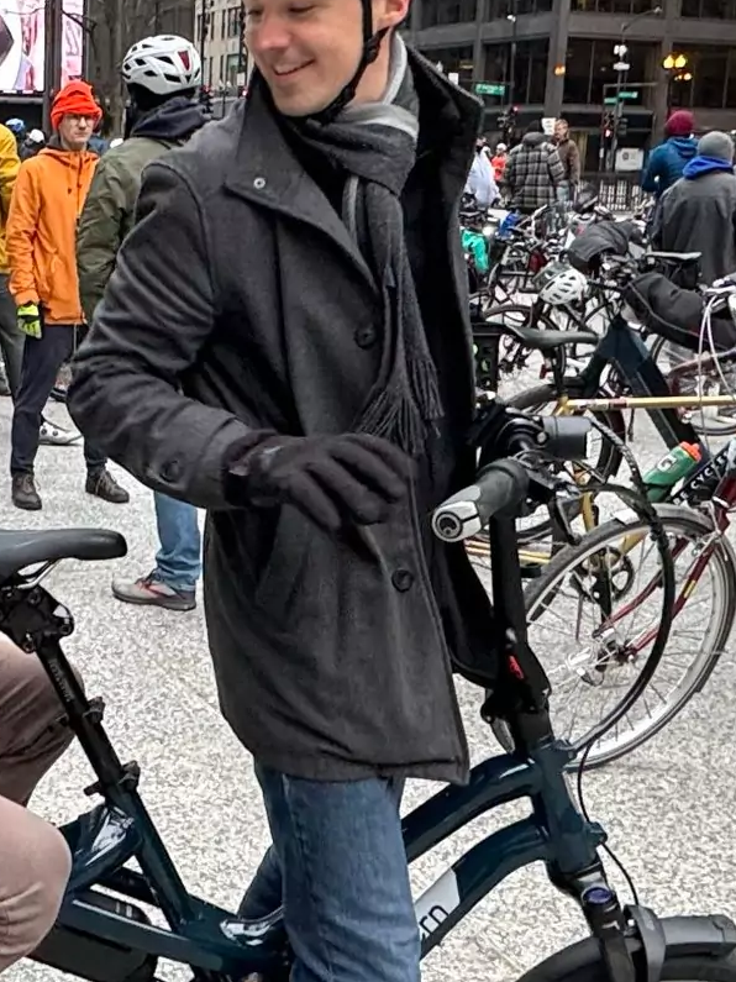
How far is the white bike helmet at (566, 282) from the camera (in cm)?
645.7
